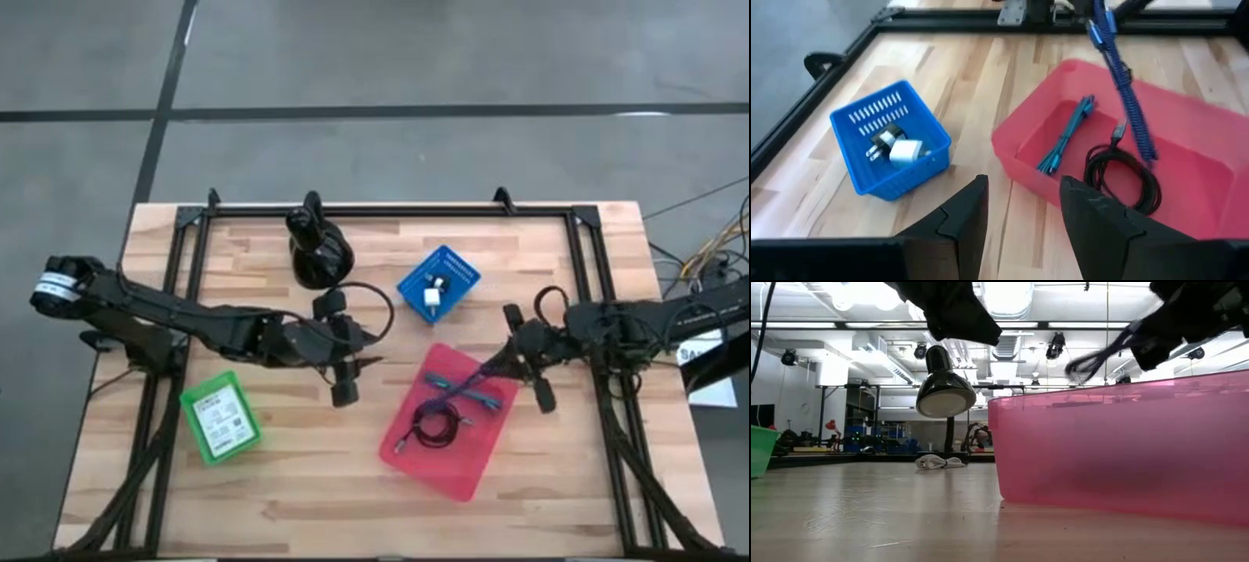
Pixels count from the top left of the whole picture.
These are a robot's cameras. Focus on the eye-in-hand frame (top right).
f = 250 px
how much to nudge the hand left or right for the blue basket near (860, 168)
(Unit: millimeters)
182 mm to the left
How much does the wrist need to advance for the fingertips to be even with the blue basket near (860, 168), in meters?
0.18 m
